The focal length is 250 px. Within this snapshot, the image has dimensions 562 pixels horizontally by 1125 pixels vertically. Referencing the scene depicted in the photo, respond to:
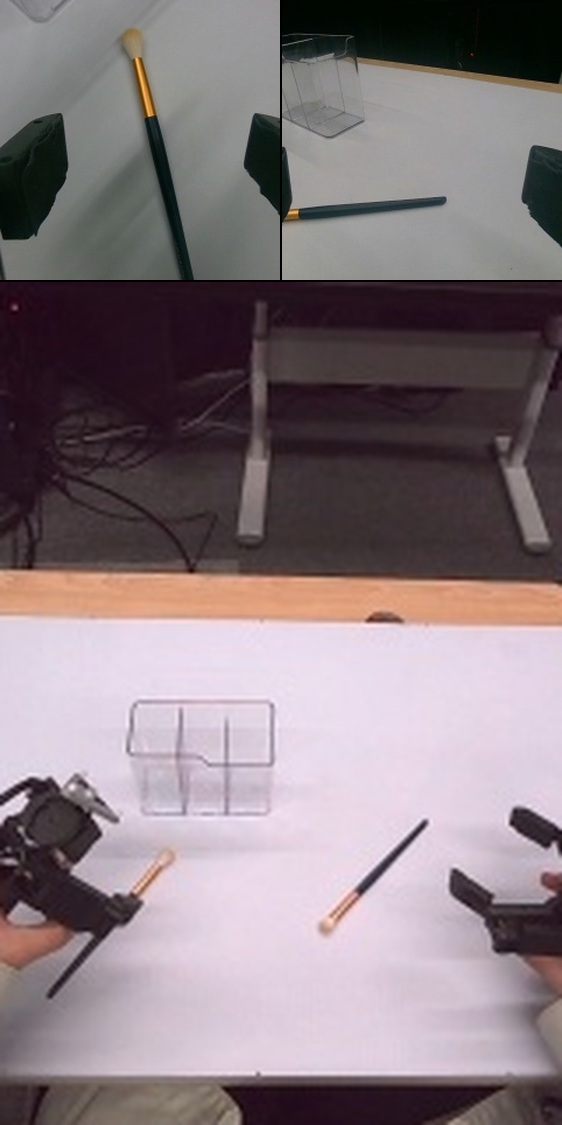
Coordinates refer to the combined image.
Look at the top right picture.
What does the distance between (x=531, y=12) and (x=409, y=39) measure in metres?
0.693

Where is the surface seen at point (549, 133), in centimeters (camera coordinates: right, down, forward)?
(13.2, -0.7, 28.8)

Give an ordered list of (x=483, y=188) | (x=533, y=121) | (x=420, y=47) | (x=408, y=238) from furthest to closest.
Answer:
1. (x=420, y=47)
2. (x=533, y=121)
3. (x=483, y=188)
4. (x=408, y=238)

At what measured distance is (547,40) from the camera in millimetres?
1510

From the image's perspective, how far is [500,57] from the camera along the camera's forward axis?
1815mm

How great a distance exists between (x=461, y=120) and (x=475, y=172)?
101mm

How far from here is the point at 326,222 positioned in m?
0.175

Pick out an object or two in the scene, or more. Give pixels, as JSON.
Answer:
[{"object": "clear plastic organizer", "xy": [314, 82]}]

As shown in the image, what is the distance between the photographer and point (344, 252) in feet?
0.508

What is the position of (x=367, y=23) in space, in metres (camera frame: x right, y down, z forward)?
(-0.321, -0.687, 1.464)

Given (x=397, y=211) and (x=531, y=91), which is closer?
(x=397, y=211)

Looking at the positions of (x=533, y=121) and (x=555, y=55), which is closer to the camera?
(x=533, y=121)

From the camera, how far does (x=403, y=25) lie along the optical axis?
1.606m

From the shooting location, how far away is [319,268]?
0.145 meters

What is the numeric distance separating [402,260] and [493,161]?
0.129 m

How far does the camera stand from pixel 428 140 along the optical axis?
275 mm

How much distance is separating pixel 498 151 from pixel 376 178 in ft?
0.394

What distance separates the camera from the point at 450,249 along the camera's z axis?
16.0 cm
